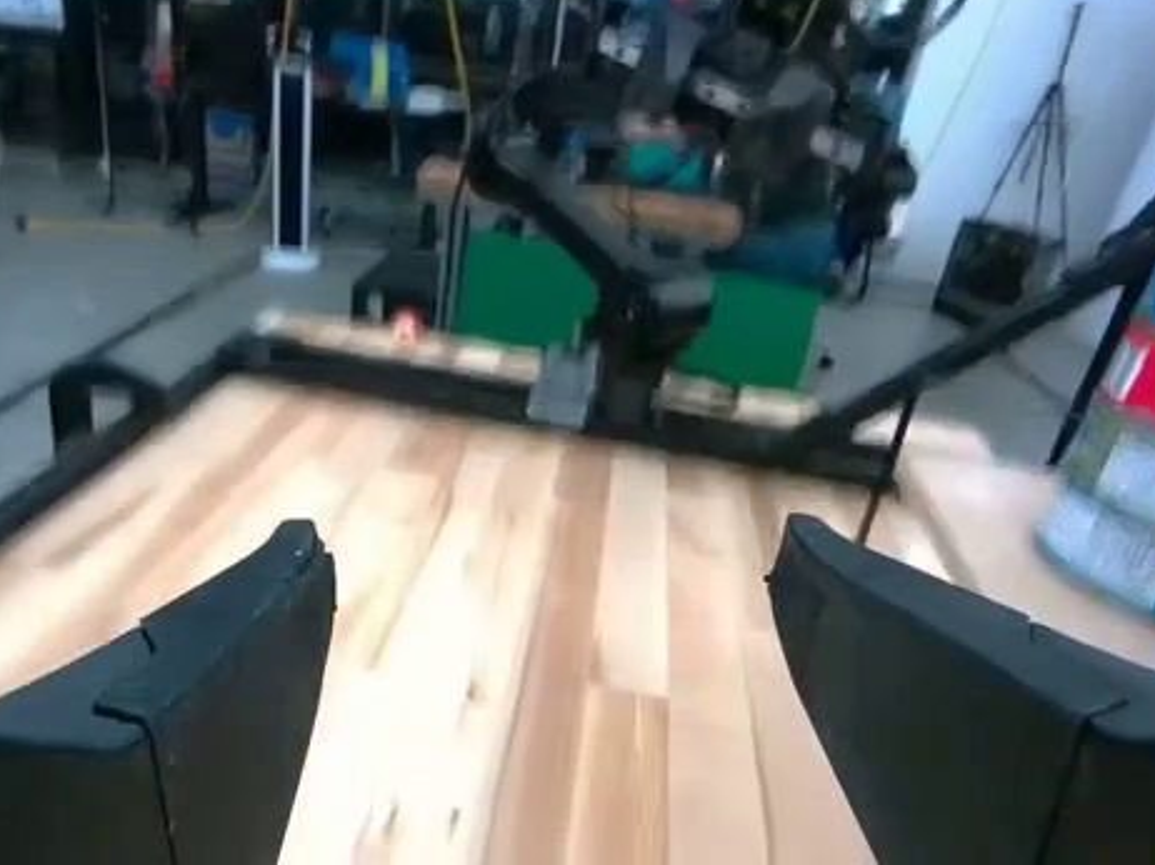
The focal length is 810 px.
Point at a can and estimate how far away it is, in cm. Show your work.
Pixel: (1133, 563)
Opposite edges: (1104, 593), (1137, 522)
Span in pixels = √((1137 - 1104)² + (593 - 522)²) = 78 px
Actual span ≈ 3.0 cm
Distance from the camera = focal length × actual span / span in pixels = 810 × 3.0 / 78 = 31.2 cm
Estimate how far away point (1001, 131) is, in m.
4.128
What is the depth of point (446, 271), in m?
2.059
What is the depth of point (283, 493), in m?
0.596
